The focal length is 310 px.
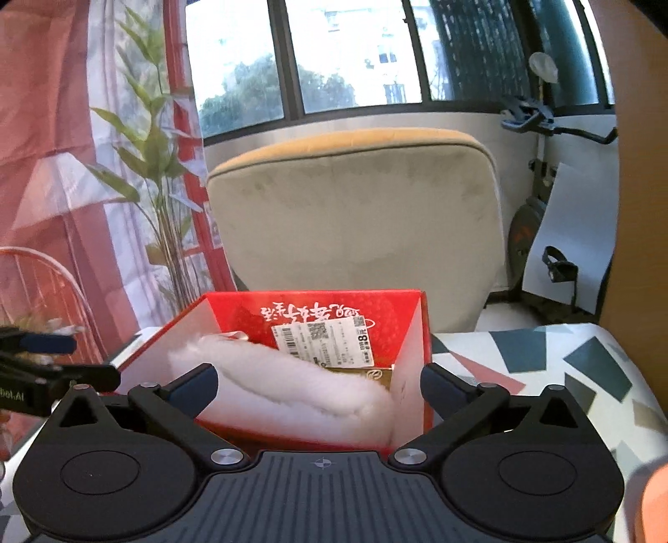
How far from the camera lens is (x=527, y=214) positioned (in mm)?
1167

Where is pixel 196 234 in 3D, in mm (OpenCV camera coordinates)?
(-347, -165, 827)

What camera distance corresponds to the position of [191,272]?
81.0 centimetres

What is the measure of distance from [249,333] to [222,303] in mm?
58

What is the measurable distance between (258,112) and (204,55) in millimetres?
579

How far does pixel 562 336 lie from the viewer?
399mm

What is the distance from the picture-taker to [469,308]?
49.1 centimetres

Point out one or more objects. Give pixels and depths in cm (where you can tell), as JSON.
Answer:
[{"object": "plant", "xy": [154, 166], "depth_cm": 65.7}, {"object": "exercise bike", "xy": [538, 125]}, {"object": "open red cardboard box", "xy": [234, 309], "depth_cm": 43.3}, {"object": "white barcode label", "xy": [326, 338], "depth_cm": 40.6}, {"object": "table", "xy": [563, 368], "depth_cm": 33.6}, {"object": "fluffy white soft cloth", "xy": [292, 388]}]

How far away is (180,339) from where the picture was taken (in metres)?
0.373

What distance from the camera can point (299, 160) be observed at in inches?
13.57

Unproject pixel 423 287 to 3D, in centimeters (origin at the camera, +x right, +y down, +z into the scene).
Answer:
(15.3, -0.8, 44.3)

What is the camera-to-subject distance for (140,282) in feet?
2.142

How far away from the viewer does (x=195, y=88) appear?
1.525 m

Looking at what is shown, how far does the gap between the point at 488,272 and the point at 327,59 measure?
62.03 inches

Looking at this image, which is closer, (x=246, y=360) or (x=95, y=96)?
(x=246, y=360)

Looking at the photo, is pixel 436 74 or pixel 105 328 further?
pixel 436 74

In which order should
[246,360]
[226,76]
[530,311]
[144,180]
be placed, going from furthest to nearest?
[226,76] > [530,311] > [144,180] > [246,360]

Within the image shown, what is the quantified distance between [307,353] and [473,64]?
1.845 meters
